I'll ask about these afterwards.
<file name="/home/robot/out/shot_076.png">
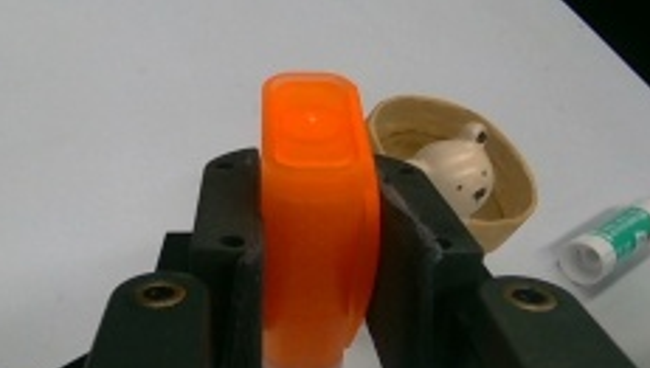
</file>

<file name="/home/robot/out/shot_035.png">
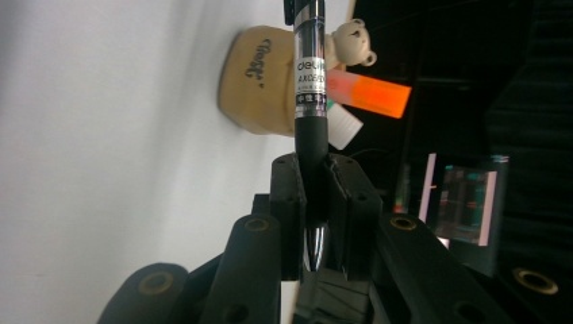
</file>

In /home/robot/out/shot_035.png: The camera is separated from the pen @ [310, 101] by 8.9 cm.
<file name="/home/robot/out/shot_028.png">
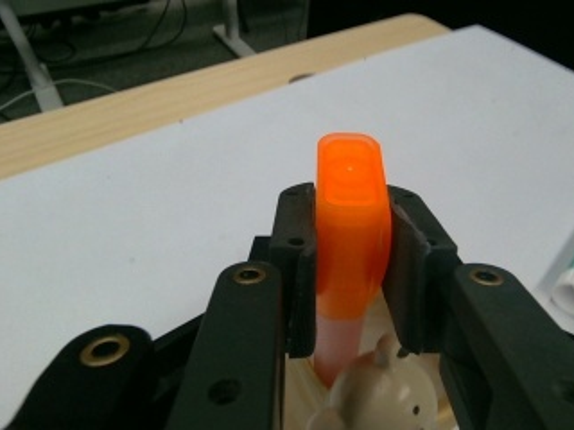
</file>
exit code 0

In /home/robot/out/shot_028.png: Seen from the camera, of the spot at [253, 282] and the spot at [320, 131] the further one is the spot at [320, 131].
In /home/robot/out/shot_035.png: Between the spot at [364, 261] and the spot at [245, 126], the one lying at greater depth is the spot at [245, 126].
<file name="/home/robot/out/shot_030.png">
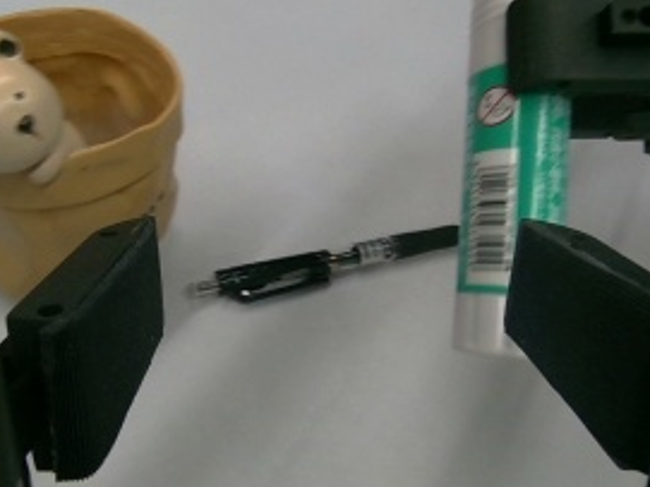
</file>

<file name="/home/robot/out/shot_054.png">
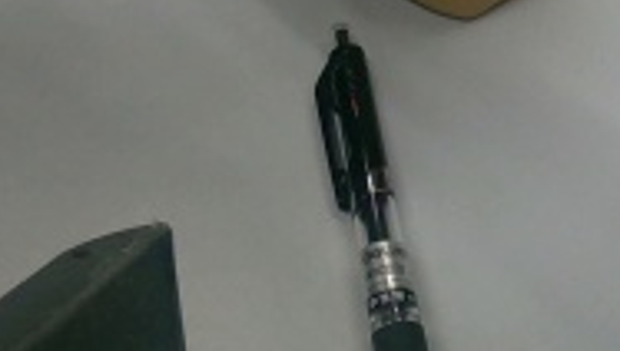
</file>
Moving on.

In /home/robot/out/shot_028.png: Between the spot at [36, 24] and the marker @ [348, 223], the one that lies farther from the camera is the spot at [36, 24].
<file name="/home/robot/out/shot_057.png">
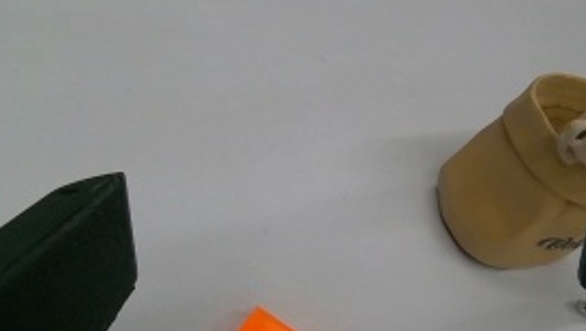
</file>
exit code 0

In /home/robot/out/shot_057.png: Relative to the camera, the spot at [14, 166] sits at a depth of 20.6 cm.
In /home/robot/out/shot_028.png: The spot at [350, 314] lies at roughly 10.1 cm from the camera.
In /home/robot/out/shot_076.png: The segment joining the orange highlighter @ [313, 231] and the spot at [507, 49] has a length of 45.5 cm.
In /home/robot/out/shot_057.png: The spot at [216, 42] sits 29.2 cm from the camera.
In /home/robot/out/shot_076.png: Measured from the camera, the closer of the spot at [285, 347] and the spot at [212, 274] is the spot at [212, 274].
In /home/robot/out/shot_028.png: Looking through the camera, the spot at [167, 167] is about 29.0 cm away.
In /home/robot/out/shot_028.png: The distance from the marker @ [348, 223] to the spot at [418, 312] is 2.5 cm.
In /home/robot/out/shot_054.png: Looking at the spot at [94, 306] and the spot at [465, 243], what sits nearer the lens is the spot at [94, 306].
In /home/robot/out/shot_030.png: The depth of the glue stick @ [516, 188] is 12.7 cm.
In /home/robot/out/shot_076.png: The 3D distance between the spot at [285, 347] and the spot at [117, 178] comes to 18.2 cm.
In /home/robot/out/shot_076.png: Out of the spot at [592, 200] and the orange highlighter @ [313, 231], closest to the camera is the orange highlighter @ [313, 231].
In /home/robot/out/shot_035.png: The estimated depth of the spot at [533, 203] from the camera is 228.5 cm.
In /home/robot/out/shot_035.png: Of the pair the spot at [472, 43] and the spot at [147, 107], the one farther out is the spot at [472, 43].
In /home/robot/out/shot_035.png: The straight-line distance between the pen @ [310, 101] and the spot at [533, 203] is 294.5 cm.
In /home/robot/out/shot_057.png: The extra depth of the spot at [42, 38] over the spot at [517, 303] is 3.6 cm.
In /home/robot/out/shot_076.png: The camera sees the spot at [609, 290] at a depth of 36.4 cm.
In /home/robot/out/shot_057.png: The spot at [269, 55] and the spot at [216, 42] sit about 3.2 cm from each other.
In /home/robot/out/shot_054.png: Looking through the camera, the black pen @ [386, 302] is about 15.9 cm away.
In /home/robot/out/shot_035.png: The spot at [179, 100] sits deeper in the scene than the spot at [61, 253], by 5.1 cm.
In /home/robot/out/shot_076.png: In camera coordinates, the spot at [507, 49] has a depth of 50.9 cm.
